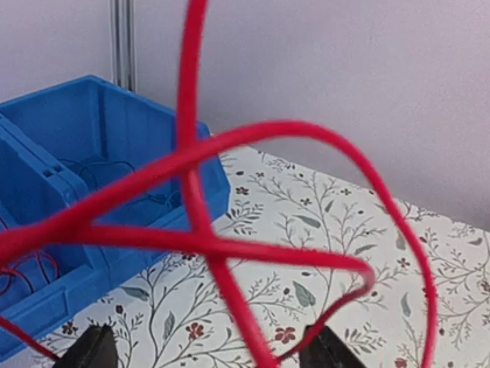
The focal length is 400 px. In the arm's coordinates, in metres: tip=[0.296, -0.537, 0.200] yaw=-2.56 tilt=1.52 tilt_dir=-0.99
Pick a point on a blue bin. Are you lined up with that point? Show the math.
Blue bin: pixel (90, 130)
Where the gripper would land if lowered vertically: (208, 344)
Gap right in the image ≈ -0.149 m
Gap up in the image ≈ 0.398 m
Image right, in the arm's axes = (cos(yaw), sin(yaw)) = (cos(-2.56), sin(-2.56)) = (-0.836, -0.549)
Image up, in the arm's axes = (-sin(yaw), cos(yaw)) = (0.549, -0.836)
Move = gap right × image right + gap up × image up = -0.149 × (-0.836, -0.549) + 0.398 × (0.549, -0.836) = (0.343, -0.251) m
New position = tip + move = (0.296, -0.537) + (0.343, -0.251) = (0.639, -0.788) m
Length of the move = √(0.343² + (-0.251)²) = 0.425 m
Lined up (within 0.02 m)? 0.425 ≥ 0.02, so no
